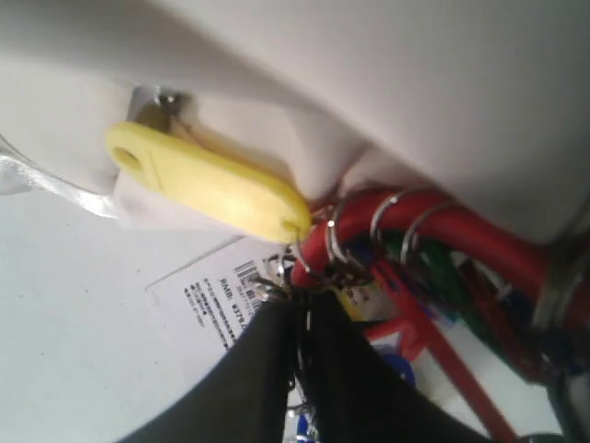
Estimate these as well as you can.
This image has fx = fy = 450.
Which is more close to camera, the white paper slip @ x=211, y=294 or pixel x=202, y=420? Use a full sentence.

Of the white paper slip @ x=211, y=294 and pixel x=202, y=420, the one in front from the camera's view is pixel x=202, y=420.

Could you work out the distance between pixel x=70, y=177 and the white paper slip @ x=211, y=294? Use a full sentence.

Between pixel x=70, y=177 and the white paper slip @ x=211, y=294, the distance is 67 millimetres.

From where the camera is, is pixel x=70, y=177 the more distant one compared to pixel x=395, y=377? Return a boolean.

true

Camera distance of pixel x=92, y=105? Tell me briefly.

Pixel x=92, y=105 appears at a camera distance of 101 millimetres.

Please tell me the depth of pixel x=300, y=370 as seen from the camera. Use a full sentence.

In this image, the depth of pixel x=300, y=370 is roughly 103 millimetres.

Which is the far one, pixel x=19, y=55 or pixel x=182, y=225? Use a full sentence.

Of pixel x=19, y=55 and pixel x=182, y=225, the camera is farther from pixel x=182, y=225.

